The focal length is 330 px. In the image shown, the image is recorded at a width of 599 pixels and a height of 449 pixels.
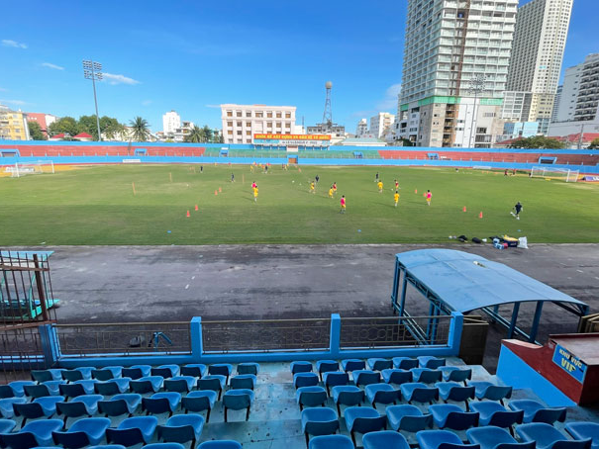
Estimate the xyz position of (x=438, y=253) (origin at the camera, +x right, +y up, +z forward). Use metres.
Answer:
(4.75, -1.00, 11.28)

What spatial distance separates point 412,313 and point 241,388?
7.25m

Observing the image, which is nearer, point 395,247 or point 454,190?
point 395,247

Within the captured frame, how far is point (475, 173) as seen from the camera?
66817mm

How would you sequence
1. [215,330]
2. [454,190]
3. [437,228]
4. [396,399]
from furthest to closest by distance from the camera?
[454,190] > [437,228] > [215,330] > [396,399]

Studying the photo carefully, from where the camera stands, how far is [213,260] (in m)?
16.1

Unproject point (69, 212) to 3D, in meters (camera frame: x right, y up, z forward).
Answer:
(-18.28, 0.98, 25.64)

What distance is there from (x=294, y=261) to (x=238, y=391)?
415 inches

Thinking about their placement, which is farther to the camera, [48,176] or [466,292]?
[48,176]

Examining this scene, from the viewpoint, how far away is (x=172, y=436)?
4.56 m

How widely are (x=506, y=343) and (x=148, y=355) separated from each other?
855 cm

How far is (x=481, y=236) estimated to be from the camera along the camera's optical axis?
21.4m

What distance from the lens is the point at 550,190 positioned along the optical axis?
43928 mm

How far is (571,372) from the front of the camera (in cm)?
603

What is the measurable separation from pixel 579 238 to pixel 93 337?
26566mm

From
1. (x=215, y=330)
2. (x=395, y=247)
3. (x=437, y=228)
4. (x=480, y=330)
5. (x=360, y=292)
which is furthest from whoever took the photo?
(x=437, y=228)

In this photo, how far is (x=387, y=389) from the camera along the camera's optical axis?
19.5ft

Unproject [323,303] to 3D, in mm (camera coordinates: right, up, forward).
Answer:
(863, -2884, 11969)

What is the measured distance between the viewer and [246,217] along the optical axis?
25.2m

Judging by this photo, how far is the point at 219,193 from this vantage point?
1402 inches

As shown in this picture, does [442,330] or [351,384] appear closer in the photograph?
[351,384]

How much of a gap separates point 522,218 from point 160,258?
27256mm

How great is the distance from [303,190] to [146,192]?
58.1ft
